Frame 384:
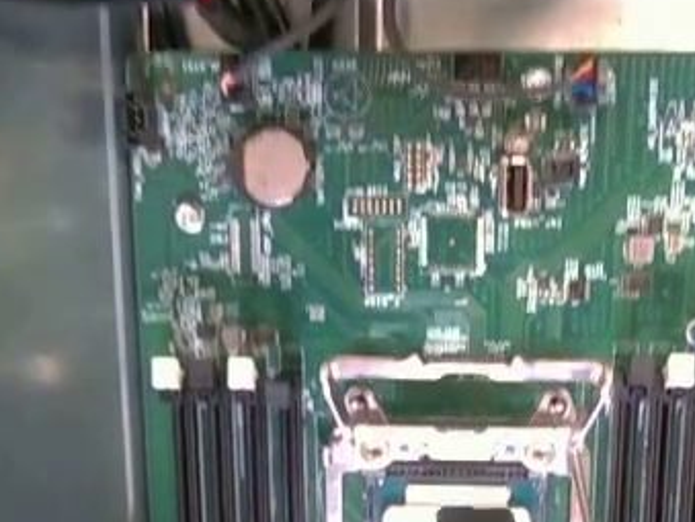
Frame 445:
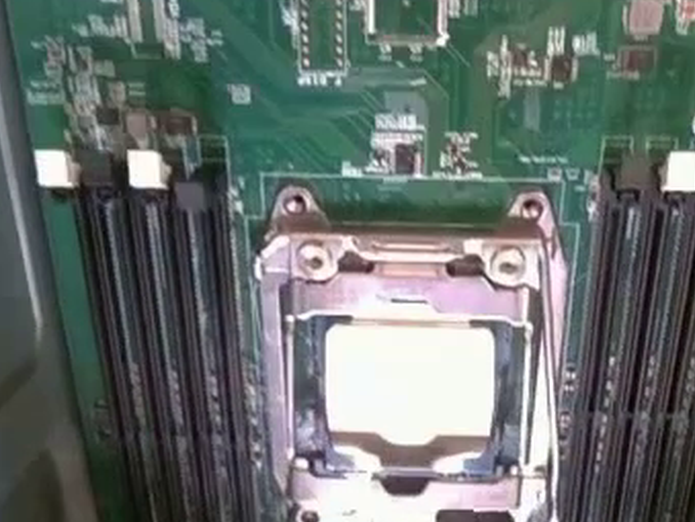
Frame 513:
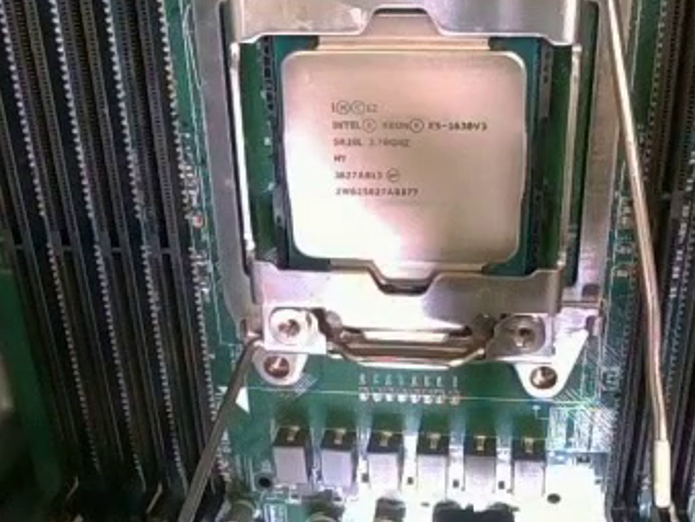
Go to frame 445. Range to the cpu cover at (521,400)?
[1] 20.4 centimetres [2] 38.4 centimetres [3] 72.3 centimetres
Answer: [1] 20.4 centimetres
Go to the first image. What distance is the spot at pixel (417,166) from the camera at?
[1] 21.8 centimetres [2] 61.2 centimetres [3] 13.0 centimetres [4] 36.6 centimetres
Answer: [1] 21.8 centimetres
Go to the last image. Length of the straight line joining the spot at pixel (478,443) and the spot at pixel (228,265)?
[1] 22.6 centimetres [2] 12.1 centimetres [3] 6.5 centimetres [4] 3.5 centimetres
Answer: [3] 6.5 centimetres
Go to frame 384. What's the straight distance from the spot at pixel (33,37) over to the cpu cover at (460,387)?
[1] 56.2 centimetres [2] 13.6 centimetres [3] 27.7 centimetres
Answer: [2] 13.6 centimetres
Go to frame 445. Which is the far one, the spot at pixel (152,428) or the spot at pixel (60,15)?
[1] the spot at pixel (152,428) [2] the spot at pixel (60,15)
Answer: [1] the spot at pixel (152,428)
